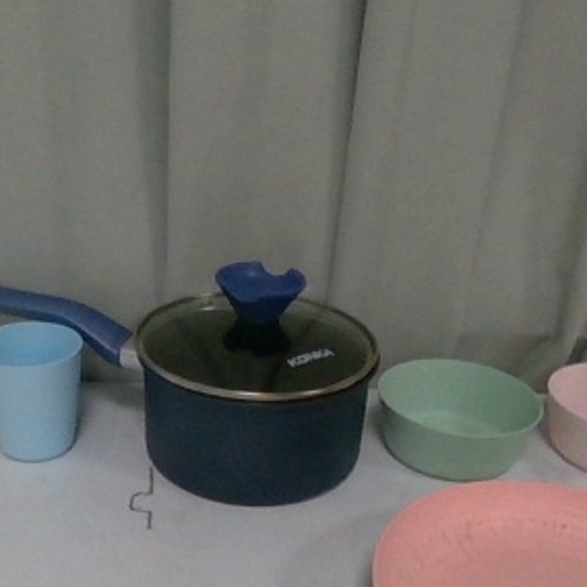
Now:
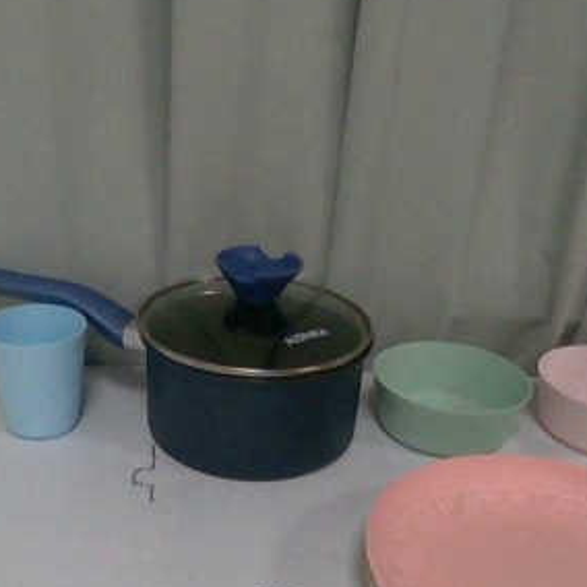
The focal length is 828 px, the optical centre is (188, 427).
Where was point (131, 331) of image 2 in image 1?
[128, 350]
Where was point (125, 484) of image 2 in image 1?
[122, 510]
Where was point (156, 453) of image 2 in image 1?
[154, 477]
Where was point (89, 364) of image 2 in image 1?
[85, 382]
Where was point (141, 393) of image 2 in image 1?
[139, 412]
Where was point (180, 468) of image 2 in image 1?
[179, 492]
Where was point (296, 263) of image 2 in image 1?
[299, 281]
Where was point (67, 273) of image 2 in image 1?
[62, 289]
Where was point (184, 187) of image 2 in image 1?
[183, 201]
